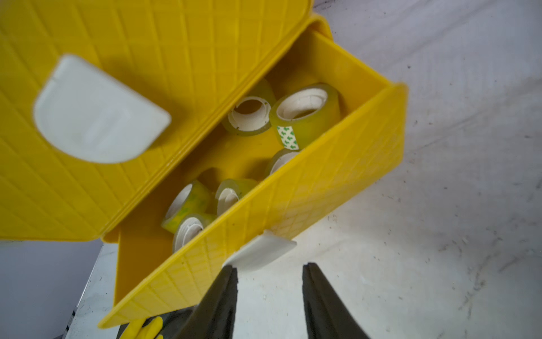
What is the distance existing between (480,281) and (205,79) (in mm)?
213

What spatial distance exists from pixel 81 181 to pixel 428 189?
0.24 m

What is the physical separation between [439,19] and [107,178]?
329 mm

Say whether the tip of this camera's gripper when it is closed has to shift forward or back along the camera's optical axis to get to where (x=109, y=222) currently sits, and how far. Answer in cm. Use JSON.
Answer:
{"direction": "forward", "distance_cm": 2.8}

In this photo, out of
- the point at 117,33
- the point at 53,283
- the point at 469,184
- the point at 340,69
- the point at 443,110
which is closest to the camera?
the point at 117,33

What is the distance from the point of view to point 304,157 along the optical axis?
0.07 meters

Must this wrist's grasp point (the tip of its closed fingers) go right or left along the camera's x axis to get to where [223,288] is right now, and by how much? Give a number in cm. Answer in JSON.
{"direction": "left", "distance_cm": 1.8}

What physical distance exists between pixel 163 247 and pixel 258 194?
0.13 metres

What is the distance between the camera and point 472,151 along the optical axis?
15.7 centimetres

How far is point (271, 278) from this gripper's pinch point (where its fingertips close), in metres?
0.14

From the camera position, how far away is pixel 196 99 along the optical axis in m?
0.09

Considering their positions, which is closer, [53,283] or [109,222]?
[109,222]

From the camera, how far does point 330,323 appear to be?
5.5 cm

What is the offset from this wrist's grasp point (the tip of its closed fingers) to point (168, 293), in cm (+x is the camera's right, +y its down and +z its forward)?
(-5.7, 1.7, 1.2)

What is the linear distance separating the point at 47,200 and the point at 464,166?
28.1 cm

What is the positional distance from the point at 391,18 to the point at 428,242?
24.5 centimetres

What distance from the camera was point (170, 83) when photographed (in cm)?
7.7

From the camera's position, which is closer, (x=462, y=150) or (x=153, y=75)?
(x=153, y=75)

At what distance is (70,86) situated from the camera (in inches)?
2.42

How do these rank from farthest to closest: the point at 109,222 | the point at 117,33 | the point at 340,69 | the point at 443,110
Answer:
the point at 443,110 → the point at 109,222 → the point at 340,69 → the point at 117,33

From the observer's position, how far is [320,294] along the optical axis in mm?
65

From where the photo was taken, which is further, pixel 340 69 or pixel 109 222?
pixel 109 222

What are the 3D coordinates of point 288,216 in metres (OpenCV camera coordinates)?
(0.010, 0.024, 0.096)

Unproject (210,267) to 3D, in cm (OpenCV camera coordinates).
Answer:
(-3.1, 5.1, 10.1)

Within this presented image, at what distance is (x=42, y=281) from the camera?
1.475ft

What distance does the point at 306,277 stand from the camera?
3.18 inches

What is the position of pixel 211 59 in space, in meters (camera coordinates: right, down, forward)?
(-0.023, -0.040, 0.078)
